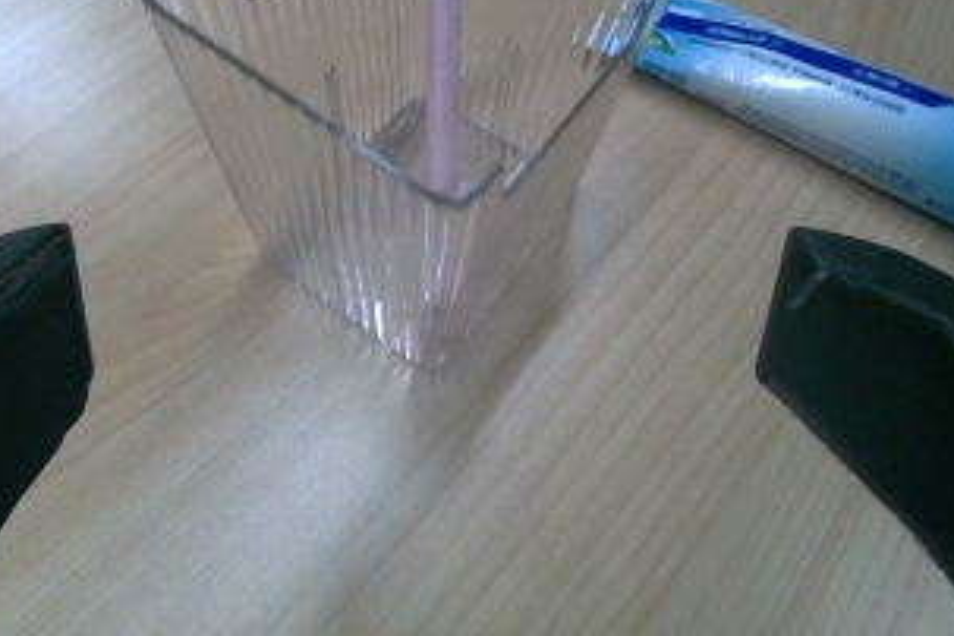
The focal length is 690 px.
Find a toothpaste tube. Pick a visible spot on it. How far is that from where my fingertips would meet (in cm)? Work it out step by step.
Where the fingertips would meet: pixel (442, 270), depth ≈ 11.2 cm
Toothpaste tube: pixel (920, 143), depth ≈ 23.6 cm
Ahead = object depth - fingertip depth = 23.6 - 11.2 = 12.4 cm
Right of the fingertips ≈ 17.8 cm
Down from the fingertips ≈ -4.2 cm
Distance = √(ahead² + right² + down²) = √(12.4² + 17.8² + (-4.2)²) = 22.1 cm
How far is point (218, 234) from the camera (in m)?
0.256
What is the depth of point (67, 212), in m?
0.263
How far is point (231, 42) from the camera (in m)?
0.182
